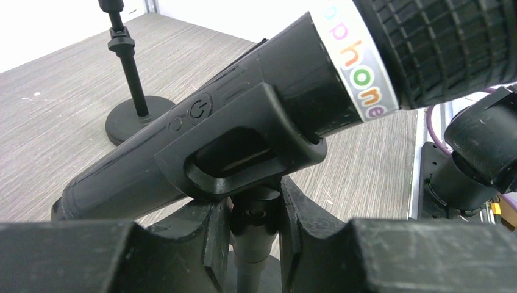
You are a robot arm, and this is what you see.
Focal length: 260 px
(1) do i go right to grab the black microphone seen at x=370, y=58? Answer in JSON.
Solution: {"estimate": true}
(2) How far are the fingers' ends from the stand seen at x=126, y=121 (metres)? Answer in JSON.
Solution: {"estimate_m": 0.304}
